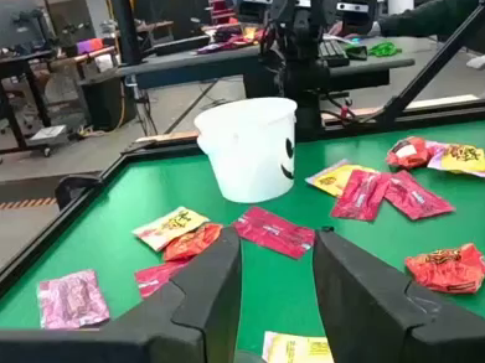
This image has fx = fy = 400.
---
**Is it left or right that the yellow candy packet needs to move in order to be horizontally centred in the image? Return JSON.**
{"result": "left"}

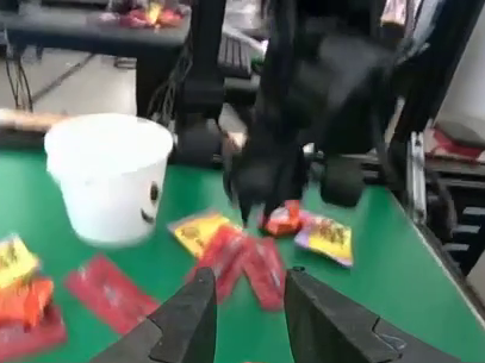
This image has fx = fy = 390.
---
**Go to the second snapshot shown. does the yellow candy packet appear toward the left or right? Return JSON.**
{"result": "right"}

